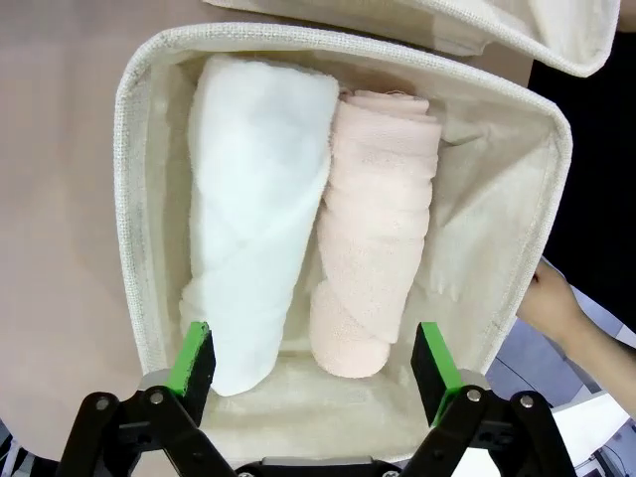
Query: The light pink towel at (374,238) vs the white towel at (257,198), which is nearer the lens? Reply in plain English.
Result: The white towel, I think.
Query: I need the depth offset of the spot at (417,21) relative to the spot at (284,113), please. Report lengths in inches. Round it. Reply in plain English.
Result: Estimated 2 inches.
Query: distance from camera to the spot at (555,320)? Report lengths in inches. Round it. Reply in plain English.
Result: It's about 14 inches away.
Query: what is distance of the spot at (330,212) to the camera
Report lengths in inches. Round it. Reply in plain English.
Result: Estimated at 9 inches.
